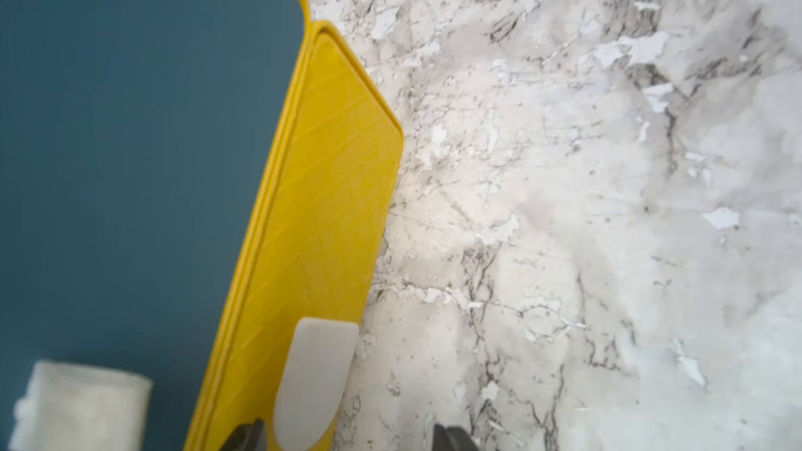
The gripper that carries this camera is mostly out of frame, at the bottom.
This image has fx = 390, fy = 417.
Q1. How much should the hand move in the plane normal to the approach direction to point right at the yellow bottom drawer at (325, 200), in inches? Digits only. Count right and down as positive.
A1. (-0.2, -1.6)

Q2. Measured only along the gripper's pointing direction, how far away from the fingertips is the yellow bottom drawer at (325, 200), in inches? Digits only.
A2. 1.6

